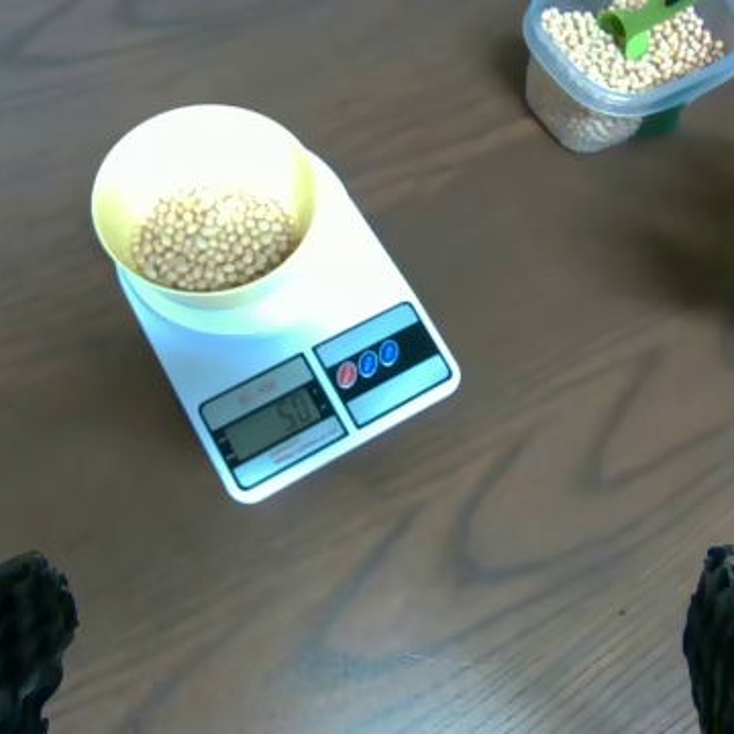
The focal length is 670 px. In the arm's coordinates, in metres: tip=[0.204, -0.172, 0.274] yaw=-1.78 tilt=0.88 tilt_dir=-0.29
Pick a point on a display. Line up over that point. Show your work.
Display: pixel (288, 414)
Spot straight below the gripper: (332, 644)
Error right in the picture ≈ -0.029 m
Error up in the picture ≈ 0.119 m
Picture right, in the arm's axes = (cos(yaw), sin(yaw)) = (cos(-1.78), sin(-1.78)) = (-0.208, -0.978)
Picture up, in the arm's axes = (-sin(yaw), cos(yaw)) = (0.978, -0.208)
Move = error right × picture right + error up × picture up = -0.029 × (-0.208, -0.978) + 0.119 × (0.978, -0.208) = (0.122, 0.004) m
New position = tip + move = (0.204, -0.172) + (0.122, 0.004) = (0.326, -0.168) m
Distance to move = √(0.122² + 0.004²) = 0.122 m
Lined up to begin with (within 0.02 m)? 0.122 ≥ 0.02, so no
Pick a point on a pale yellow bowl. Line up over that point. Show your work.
Pale yellow bowl: pixel (206, 143)
Spot straight below the gripper: (332, 644)
Error right in the picture ≈ -0.084 m
Error up in the picture ≈ 0.262 m
Picture right, in the arm's axes = (cos(yaw), sin(yaw)) = (cos(-1.78), sin(-1.78)) = (-0.208, -0.978)
Picture up, in the arm's axes = (-sin(yaw), cos(yaw)) = (0.978, -0.208)
Move = error right × picture right + error up × picture up = -0.084 × (-0.208, -0.978) + 0.262 × (0.978, -0.208) = (0.274, 0.028) m
New position = tip + move = (0.204, -0.172) + (0.274, 0.028) = (0.478, -0.144) m
Distance to move = √(0.274² + 0.028²) = 0.275 m
Lined up to begin with (within 0.02 m)? 0.275 ≥ 0.02, so no
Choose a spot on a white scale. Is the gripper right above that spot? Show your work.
White scale: pixel (302, 370)
Spot straight below the gripper: (332, 644)
Error right in the picture ≈ -0.023 m
Error up in the picture ≈ 0.145 m
Picture right, in the arm's axes = (cos(yaw), sin(yaw)) = (cos(-1.78), sin(-1.78)) = (-0.208, -0.978)
Picture up, in the arm's axes = (-sin(yaw), cos(yaw)) = (0.978, -0.208)
Move = error right × picture right + error up × picture up = -0.023 × (-0.208, -0.978) + 0.145 × (0.978, -0.208) = (0.147, -0.008) m
New position = tip + move = (0.204, -0.172) + (0.147, -0.008) = (0.351, -0.180) m
Distance to move = √(0.147² + (-0.008)²) = 0.147 m
Lined up (within 0.02 m)? 0.147 ≥ 0.02, so no
